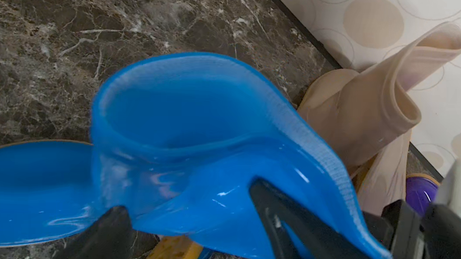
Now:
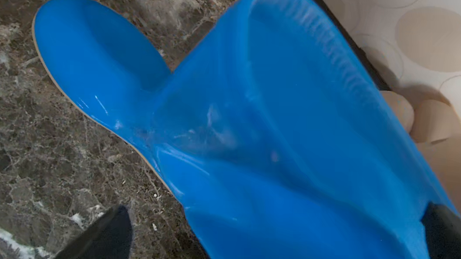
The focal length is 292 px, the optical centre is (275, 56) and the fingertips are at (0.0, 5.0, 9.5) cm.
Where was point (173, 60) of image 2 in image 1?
[176, 49]
